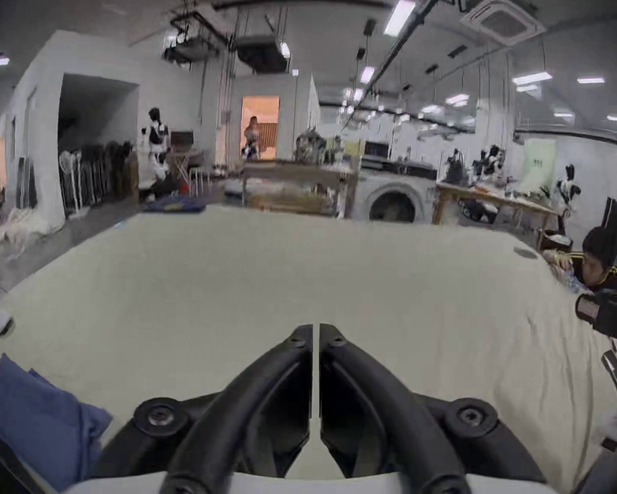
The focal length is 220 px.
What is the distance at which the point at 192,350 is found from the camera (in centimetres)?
29.5

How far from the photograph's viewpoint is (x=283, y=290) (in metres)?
0.473

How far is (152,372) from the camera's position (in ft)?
0.784

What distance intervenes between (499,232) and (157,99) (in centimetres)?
610.5

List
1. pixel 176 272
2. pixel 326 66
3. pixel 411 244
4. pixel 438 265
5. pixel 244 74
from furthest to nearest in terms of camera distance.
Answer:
pixel 326 66 → pixel 244 74 → pixel 411 244 → pixel 438 265 → pixel 176 272

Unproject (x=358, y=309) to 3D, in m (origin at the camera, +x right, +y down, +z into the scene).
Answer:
(0.101, 0.129, 0.434)

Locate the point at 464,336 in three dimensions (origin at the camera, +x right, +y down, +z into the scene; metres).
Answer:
(0.310, 0.188, 0.347)

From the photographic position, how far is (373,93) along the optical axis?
21.363 ft

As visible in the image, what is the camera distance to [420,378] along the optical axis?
10.93 inches

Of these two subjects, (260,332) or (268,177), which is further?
(268,177)

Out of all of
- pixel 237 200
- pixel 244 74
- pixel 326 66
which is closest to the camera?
pixel 237 200

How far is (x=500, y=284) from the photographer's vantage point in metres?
0.503

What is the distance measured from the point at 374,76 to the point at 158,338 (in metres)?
8.259

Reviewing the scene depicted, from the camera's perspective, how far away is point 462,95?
4.998 m

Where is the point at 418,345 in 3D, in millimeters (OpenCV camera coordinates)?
(196, 182, 341)

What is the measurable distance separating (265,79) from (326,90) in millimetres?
2631

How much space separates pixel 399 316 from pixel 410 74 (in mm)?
9329

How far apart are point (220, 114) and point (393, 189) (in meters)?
5.735

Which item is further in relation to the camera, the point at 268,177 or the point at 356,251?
the point at 268,177

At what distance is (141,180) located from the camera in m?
3.670

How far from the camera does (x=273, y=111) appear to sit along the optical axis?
5454mm

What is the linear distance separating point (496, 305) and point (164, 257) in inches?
35.18

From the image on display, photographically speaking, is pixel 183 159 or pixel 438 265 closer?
pixel 438 265
